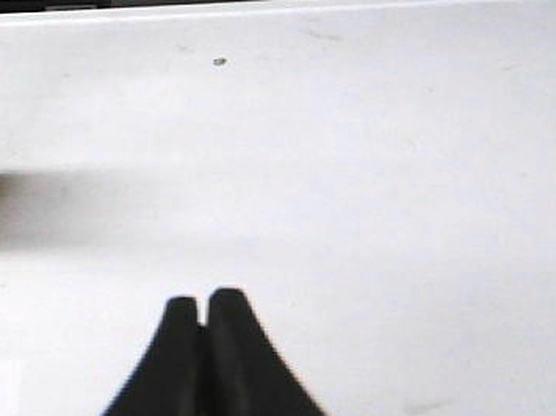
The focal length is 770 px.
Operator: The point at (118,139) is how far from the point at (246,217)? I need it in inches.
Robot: It comes to 3.9 inches.
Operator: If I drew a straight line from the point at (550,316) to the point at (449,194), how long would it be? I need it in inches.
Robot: 3.2 inches or so.
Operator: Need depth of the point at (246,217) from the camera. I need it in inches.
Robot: It's roughly 14.6 inches from the lens.
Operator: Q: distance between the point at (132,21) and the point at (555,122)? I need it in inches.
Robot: I'd say 11.3 inches.
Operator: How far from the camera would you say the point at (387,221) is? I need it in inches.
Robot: Looks like 14.5 inches.
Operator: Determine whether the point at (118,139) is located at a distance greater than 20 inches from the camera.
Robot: no
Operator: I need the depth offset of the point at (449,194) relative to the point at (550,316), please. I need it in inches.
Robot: 2.4 inches more distance.
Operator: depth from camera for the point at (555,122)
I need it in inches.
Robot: The point at (555,122) sits about 17.0 inches away.
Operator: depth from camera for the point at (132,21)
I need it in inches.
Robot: About 21.2 inches from the camera.
